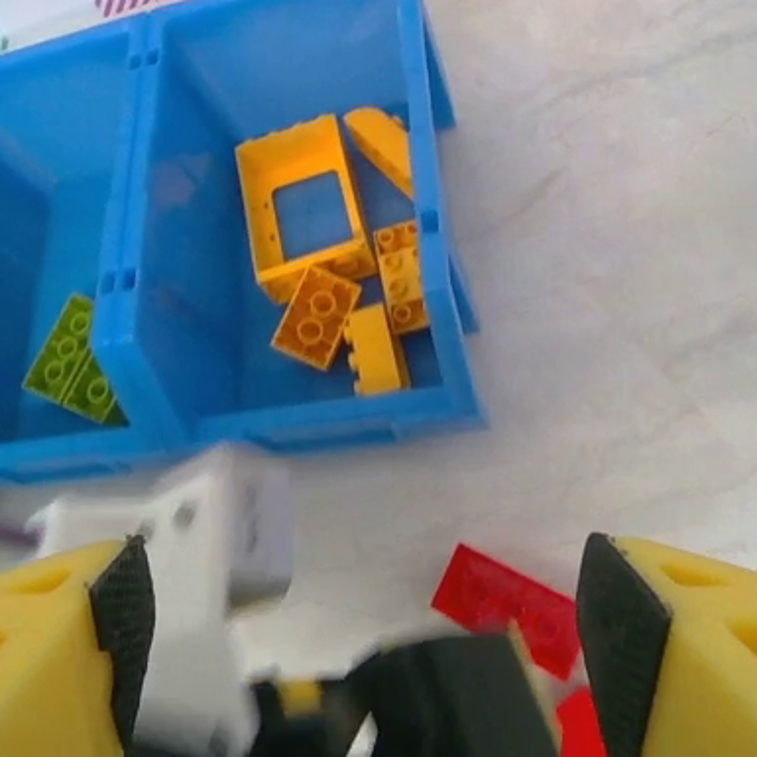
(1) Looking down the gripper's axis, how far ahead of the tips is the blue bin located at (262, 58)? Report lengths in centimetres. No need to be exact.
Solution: ~39 centimetres
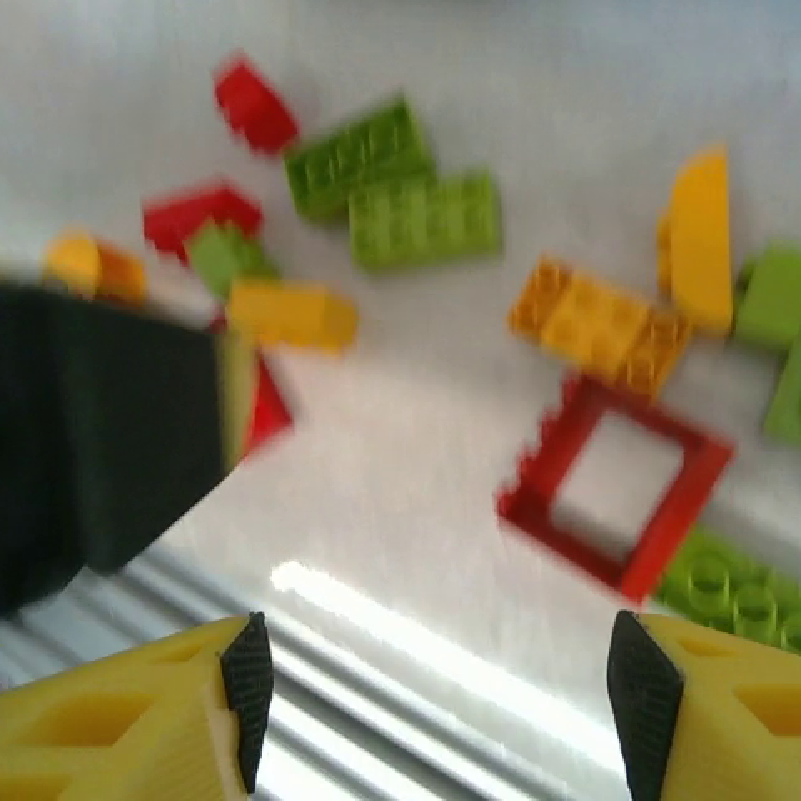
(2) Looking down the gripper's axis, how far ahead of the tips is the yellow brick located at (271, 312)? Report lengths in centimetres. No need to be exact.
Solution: ~20 centimetres
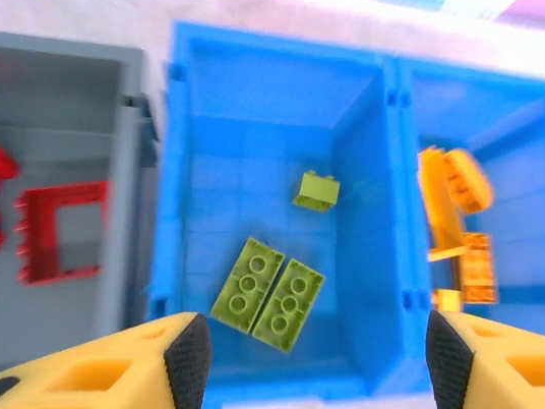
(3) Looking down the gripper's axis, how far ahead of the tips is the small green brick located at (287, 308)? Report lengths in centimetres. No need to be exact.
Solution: ~17 centimetres
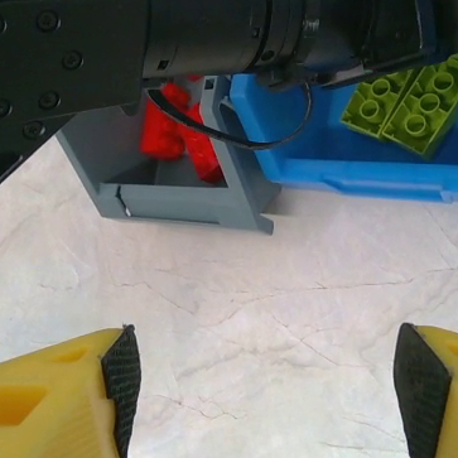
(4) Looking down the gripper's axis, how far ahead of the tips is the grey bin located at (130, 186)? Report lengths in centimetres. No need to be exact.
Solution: ~27 centimetres
